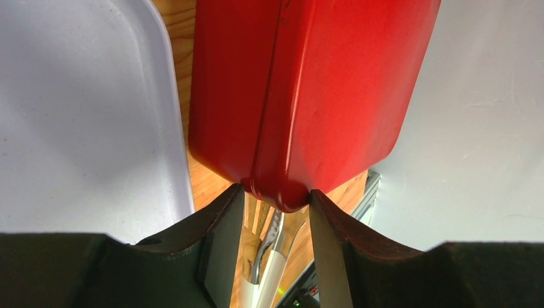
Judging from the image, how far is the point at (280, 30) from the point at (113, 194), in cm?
11.2 cm.
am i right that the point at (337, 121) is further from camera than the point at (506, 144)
No.
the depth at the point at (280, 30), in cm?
10.4 cm.
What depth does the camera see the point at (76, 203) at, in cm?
12.5 cm.
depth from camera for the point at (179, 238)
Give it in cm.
7.5 cm.
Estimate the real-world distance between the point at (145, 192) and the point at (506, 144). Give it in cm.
48.6 cm.
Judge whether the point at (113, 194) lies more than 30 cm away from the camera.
No.
